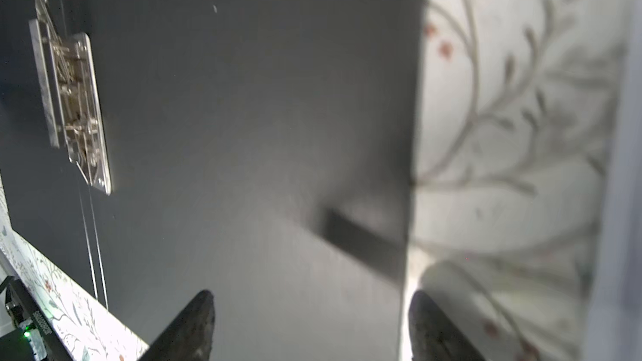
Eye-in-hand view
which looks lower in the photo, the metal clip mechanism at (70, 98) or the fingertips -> In the photo, the fingertips appear lower than the metal clip mechanism at (70, 98).
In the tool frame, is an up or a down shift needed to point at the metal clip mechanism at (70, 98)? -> For pointing at the metal clip mechanism at (70, 98), the required vertical shift in the gripper's frame is up.
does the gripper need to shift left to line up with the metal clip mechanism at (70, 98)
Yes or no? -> Yes.
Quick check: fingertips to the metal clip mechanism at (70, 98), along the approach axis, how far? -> Projected onto the approach axis, the distance from the fingertips to the metal clip mechanism at (70, 98) comes to 12.7 cm.
